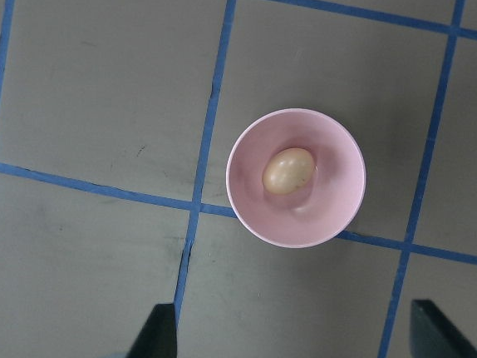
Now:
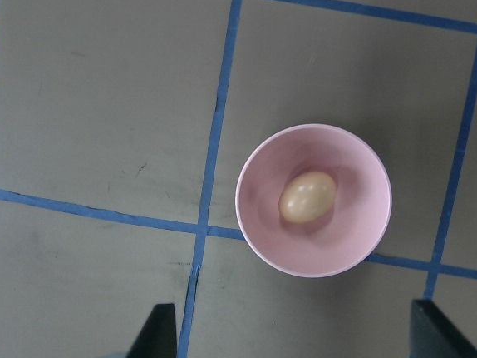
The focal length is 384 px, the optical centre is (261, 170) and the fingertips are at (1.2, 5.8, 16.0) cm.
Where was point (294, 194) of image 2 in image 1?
[276, 168]
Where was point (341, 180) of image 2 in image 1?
[319, 157]
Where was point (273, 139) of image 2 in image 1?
[260, 121]
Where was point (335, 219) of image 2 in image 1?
[314, 193]
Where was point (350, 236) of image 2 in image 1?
[328, 210]
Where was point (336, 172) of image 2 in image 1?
[315, 151]
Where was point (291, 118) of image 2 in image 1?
[278, 105]
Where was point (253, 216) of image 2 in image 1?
[241, 192]
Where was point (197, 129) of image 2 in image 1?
[193, 114]
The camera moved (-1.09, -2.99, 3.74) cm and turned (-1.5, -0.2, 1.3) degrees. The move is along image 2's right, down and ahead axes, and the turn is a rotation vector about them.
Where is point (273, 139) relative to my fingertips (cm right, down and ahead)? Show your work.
In image 1: (260, 121)
Lens distortion: small
Corrected for the turn = (260, 121) rotated by (1.5, 0.2, -1.3) degrees = (260, 111)
Disparity in y = 111 − 139 = -28 px
Pixels from centre = 111 − 170 = -59 px
Depth = (focal length × move down − pixels from centre × move ahead) ÷ disparity = (384 × (-2.99) − (-59) × 3.74) ÷ (-28) = (-1148.16 − (-220.66)) ÷ (-28) = -927.5 ÷ (-28) = 33.1 cm
Right of the camera = (x − centre x) × depth ÷ focal length = (273 − 261) × 33.1 ÷ 384 = 1.0 cm
Down from the camera = (y − centre y) × depth ÷ focal length = (139 − 170) × 33.1 ÷ 384 = -2.7 cm
Offset = (right, down, depth) − fingertips = (1.0, -2.7, 33.1) − (1.2, 5.8, 16.0) = (-0.2, -8.5, 17.1) cm
Is that point where the fingertips would close? no
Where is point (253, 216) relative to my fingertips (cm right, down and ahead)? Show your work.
In image 1: (241, 192)
Lens distortion: small
Corrected for the turn = (241, 192) rotated by (1.5, 0.2, -1.3) degrees = (243, 182)
Disparity in y = 182 − 216 = -34 px
Pixels from centre = 182 − 170 = 12 px
Depth = (focal length × move down − pixels from centre × move ahead) ÷ disparity = (384 × (-2.99) − 12 × 3.74) ÷ (-34) = (-1148.16 − 44.88) ÷ (-34) = -1193.04 ÷ (-34) = 35.1 cm
Right of the camera = (x − centre x) × depth ÷ focal length = (253 − 261) × 35.1 ÷ 384 = -0.7 cm
Down from the camera = (y − centre y) × depth ÷ focal length = (216 − 170) × 35.1 ÷ 384 = 4.2 cm
Offset = (right, down, depth) − fingertips = (-0.7, 4.2, 35.1) − (1.2, 5.8, 16.0) = (-1.9, -1.6, 19.1) cm
Is that point where the fingertips would close? no
